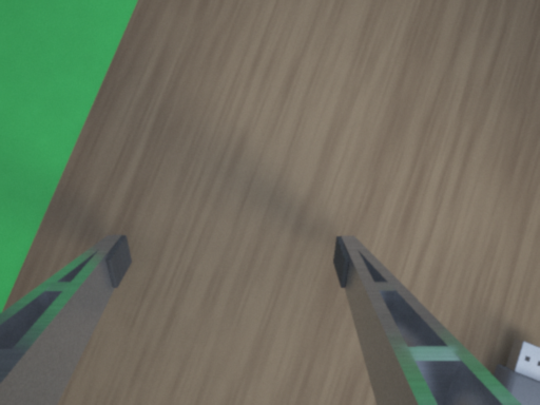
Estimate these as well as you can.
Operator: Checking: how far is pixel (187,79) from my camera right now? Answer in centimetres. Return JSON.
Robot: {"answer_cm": 13}
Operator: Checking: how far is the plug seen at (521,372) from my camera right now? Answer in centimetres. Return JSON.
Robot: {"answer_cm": 13}
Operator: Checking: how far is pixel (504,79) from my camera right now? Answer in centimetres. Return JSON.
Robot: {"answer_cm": 14}
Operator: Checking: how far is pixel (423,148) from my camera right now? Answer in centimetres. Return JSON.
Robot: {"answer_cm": 14}
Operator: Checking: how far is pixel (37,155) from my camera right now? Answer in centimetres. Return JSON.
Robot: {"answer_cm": 13}
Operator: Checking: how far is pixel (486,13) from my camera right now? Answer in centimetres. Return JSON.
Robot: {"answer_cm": 14}
